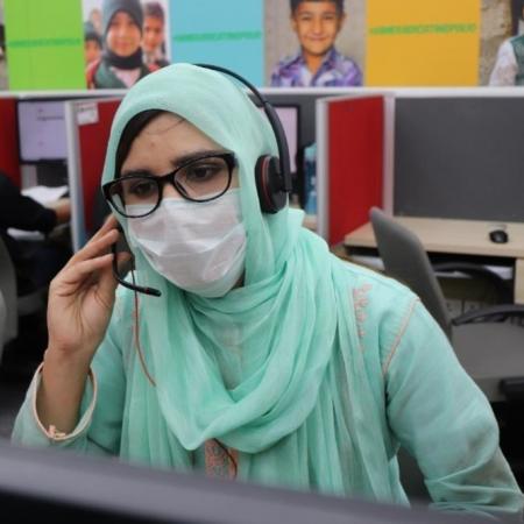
Looking at the picture, what's the actual width of the black headset at (263, 171), in m? Answer: 0.17
Roughly how long would you say the black eyeglasses is, in m? Answer: 0.13
Estimate, in the real 3D scene, the distance from the white face mask at (195, 242) to the black eyeglasses at (182, 178). I need it in m. Answer: 0.07
Between the black headset at (263, 171) and the headset microphone at (128, 283), how far is it, in m? Answer: 0.18
